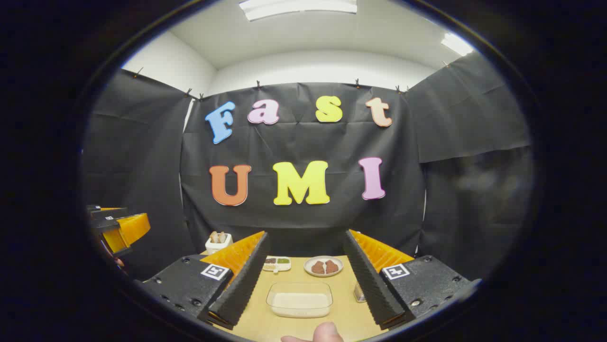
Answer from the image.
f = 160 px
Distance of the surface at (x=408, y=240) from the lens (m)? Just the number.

0.881

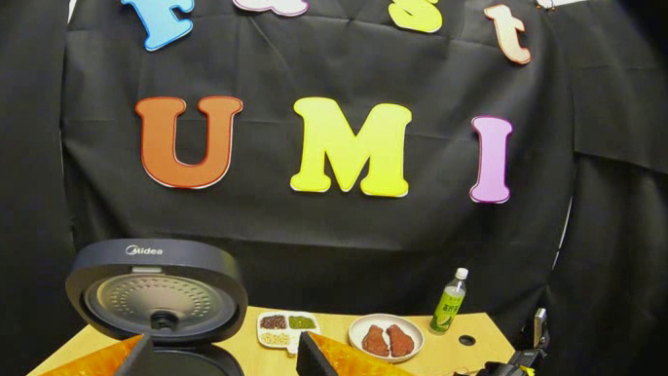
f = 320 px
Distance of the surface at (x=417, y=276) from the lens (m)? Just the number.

0.936

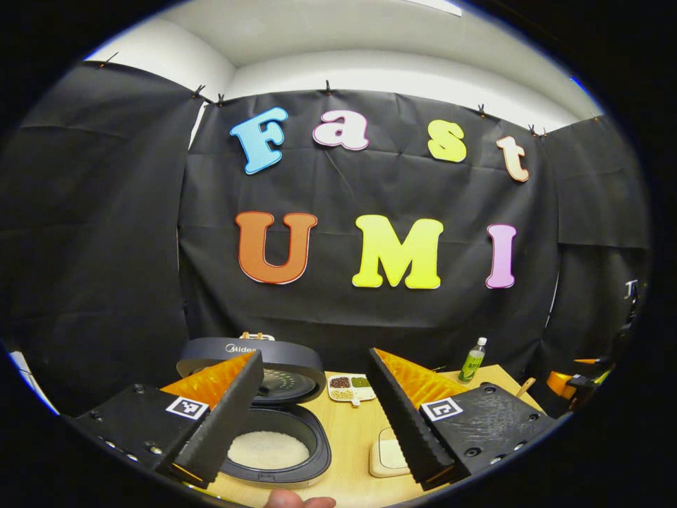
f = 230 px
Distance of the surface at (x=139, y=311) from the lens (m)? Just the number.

0.542

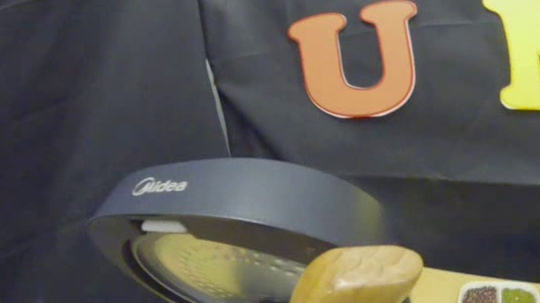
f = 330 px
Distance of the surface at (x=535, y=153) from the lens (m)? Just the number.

0.492

